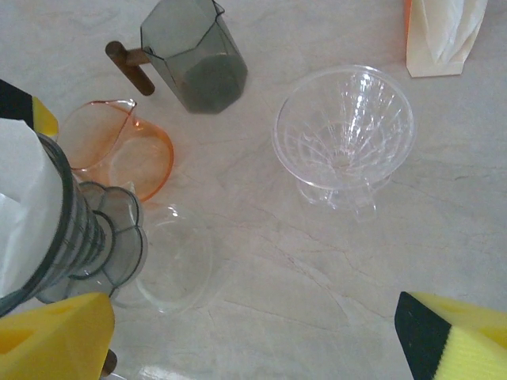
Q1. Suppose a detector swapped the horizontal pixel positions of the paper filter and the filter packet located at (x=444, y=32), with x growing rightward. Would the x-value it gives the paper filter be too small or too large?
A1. Too large.

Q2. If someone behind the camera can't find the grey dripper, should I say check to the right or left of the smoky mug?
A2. Left.

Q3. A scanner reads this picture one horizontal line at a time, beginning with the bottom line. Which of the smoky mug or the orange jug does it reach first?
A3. The orange jug.

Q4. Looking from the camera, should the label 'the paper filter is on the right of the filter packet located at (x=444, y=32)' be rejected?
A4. Yes.

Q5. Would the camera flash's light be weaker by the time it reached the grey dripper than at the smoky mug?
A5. No.

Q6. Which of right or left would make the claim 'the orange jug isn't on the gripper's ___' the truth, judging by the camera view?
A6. Right.

